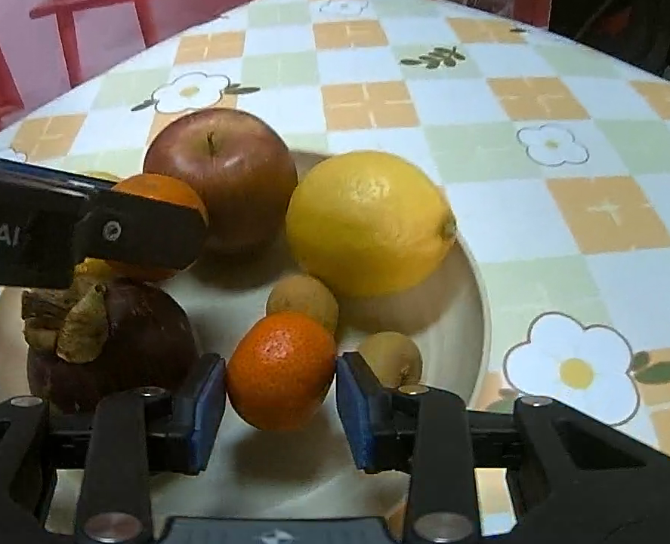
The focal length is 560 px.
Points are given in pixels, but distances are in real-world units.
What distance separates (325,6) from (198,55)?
128mm

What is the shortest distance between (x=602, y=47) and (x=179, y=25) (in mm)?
856

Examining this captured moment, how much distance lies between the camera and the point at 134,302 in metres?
0.163

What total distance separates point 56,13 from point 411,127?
0.663m

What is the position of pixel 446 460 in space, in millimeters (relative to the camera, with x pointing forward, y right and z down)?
(77, 16, 27)

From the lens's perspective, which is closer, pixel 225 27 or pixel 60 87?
pixel 225 27

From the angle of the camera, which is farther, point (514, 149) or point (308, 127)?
point (308, 127)

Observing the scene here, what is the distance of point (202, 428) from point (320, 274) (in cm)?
10.7

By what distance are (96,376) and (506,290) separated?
0.535 feet

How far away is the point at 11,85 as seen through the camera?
73.1 centimetres

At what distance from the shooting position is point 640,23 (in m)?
0.914

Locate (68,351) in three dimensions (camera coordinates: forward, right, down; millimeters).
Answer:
(148, -76, 24)

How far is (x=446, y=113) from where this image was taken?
0.322 metres

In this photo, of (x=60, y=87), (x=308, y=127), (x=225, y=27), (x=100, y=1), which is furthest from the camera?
(x=60, y=87)

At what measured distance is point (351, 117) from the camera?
324 mm

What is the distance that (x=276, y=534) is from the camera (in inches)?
2.30

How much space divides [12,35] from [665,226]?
840mm

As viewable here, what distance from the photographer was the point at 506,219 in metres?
0.258

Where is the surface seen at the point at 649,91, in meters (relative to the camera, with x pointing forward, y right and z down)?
(0.335, 0.223, -0.119)

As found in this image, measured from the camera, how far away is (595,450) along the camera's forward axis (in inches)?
3.14

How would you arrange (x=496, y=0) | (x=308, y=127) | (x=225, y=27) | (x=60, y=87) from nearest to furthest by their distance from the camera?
1. (x=308, y=127)
2. (x=225, y=27)
3. (x=60, y=87)
4. (x=496, y=0)

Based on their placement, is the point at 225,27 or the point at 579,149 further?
the point at 225,27

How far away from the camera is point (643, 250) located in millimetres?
238
